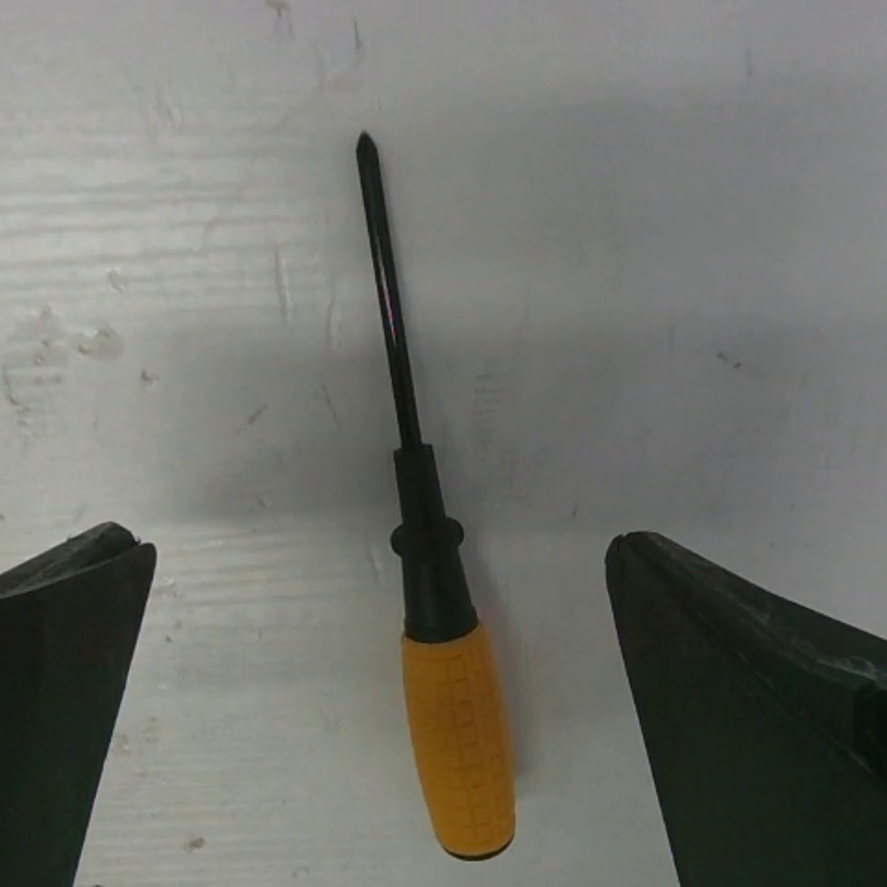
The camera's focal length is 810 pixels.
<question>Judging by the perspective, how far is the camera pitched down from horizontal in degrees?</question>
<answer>74</answer>
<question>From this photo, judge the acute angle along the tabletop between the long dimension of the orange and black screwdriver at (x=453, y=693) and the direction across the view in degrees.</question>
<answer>84</answer>
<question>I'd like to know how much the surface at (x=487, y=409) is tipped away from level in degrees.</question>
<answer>0</answer>
